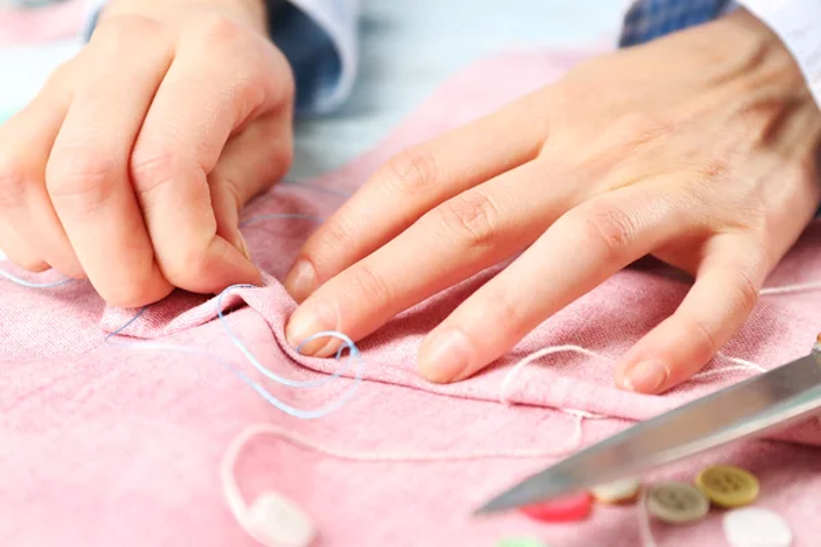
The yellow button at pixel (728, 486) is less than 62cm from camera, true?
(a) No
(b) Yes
b
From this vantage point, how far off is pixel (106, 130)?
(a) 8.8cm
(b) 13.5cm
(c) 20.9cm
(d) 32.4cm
d
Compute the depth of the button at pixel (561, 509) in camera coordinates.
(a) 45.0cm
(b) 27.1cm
b
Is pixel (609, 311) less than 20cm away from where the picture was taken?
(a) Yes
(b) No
b
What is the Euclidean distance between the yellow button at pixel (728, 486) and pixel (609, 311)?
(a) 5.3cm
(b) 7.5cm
b
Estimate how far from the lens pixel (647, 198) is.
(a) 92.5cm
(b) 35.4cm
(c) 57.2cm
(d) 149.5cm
b
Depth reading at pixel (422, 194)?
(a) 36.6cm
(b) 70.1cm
a
